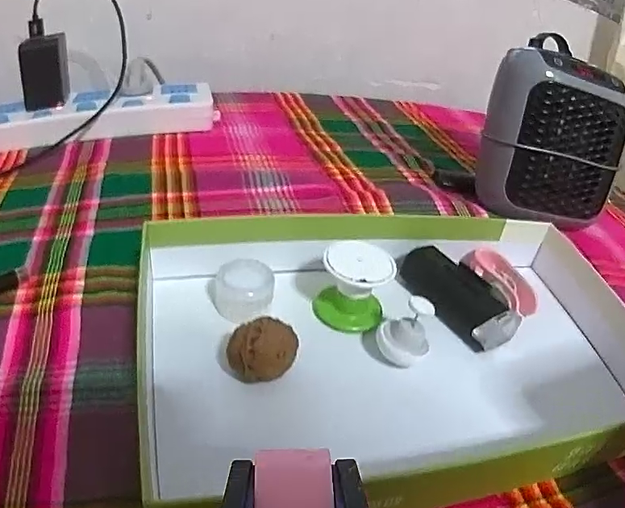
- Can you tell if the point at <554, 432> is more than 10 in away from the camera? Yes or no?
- No.
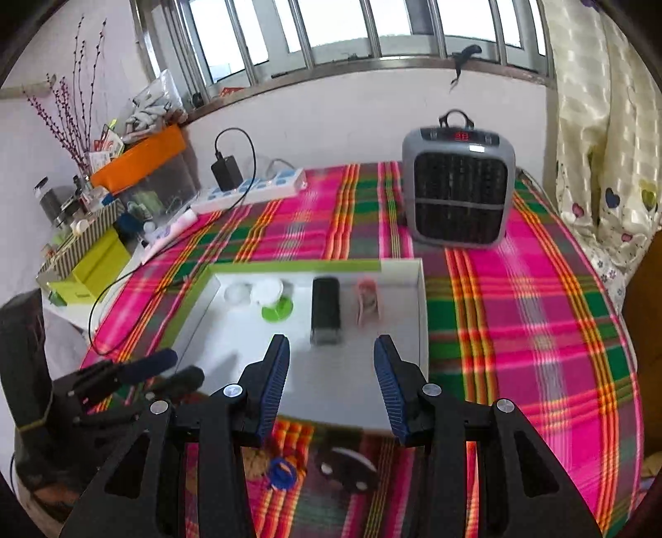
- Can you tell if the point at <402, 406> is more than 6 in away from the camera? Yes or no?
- No.
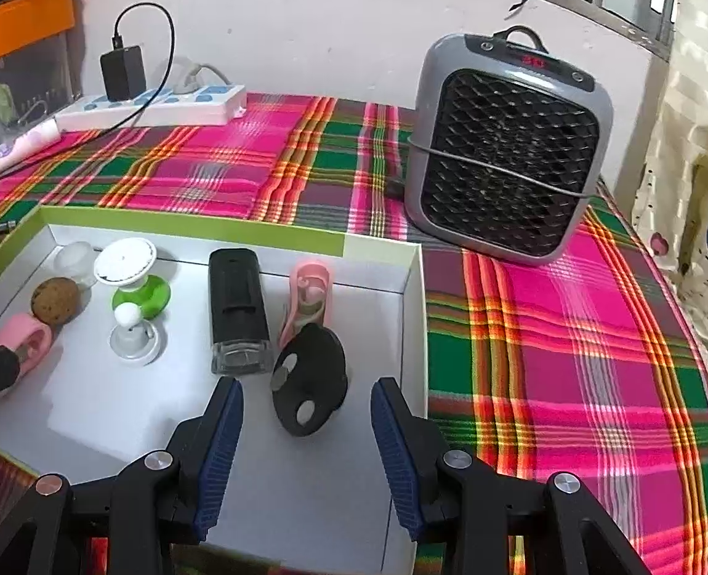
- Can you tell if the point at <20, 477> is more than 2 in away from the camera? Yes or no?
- Yes.
